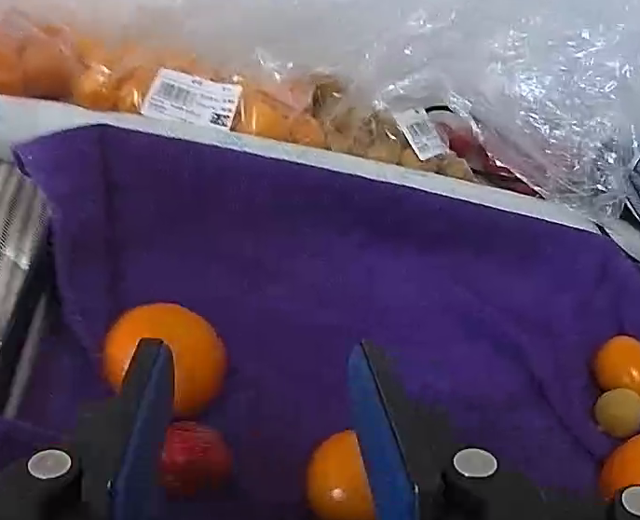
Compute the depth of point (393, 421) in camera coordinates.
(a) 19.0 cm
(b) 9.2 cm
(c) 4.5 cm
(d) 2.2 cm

(b) 9.2 cm

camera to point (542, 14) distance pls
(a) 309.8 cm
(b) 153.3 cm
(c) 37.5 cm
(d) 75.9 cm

(c) 37.5 cm

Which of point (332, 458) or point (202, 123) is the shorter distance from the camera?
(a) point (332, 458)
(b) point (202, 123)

(a) point (332, 458)

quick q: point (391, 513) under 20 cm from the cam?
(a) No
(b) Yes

(b) Yes

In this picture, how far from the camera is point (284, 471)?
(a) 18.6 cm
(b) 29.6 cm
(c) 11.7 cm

(a) 18.6 cm

